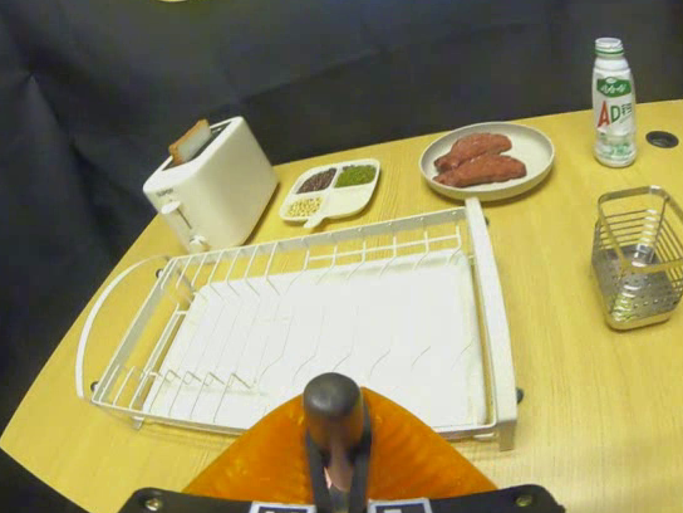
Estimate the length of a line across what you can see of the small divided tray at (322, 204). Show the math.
Real size ~ 16.6 cm
Edge pixels: (279, 208), (380, 176)
Apparent size = sqrt((380 - 279)**2 + (208 - 176)**2) = 106 px
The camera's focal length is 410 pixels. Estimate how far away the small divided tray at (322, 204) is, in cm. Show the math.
Distance = focal length * real size / apparent size = 410 * 16.6 / 106 = 64.2 cm
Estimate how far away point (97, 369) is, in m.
0.47
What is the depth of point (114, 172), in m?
0.93
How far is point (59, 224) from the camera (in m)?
0.89
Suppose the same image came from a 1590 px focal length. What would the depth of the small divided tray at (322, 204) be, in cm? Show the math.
Distance = focal length * real size / apparent size = 1590 * 16.6 / 106 = 249.0 cm
